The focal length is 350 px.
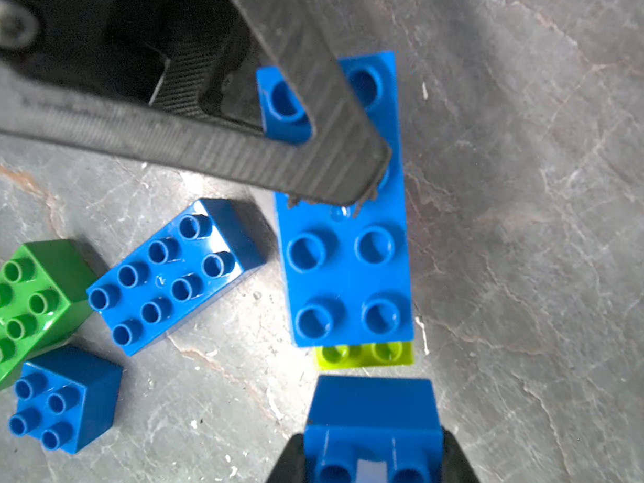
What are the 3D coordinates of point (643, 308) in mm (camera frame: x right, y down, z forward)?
(123, 24, 118)

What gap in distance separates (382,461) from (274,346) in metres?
0.09

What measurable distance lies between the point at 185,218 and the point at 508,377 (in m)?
0.14

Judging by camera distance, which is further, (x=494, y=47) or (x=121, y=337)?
(x=121, y=337)

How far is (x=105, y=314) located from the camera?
0.522ft

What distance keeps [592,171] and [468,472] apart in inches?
4.34

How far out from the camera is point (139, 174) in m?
0.17

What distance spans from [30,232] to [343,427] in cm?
18.4

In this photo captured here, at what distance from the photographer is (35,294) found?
0.16 meters

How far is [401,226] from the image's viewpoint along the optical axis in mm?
80

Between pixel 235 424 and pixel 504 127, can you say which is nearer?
pixel 504 127

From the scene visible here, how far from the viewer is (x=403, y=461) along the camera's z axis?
0.08 metres

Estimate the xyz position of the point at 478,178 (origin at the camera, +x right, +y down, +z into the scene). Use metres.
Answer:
(0.062, -0.023, 0.131)

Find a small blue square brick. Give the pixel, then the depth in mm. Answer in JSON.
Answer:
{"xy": [372, 480], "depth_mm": 81}

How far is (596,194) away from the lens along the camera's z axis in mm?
120

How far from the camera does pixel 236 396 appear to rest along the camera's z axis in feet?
0.55

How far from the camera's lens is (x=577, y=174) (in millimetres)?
121

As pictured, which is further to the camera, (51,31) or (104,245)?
(104,245)
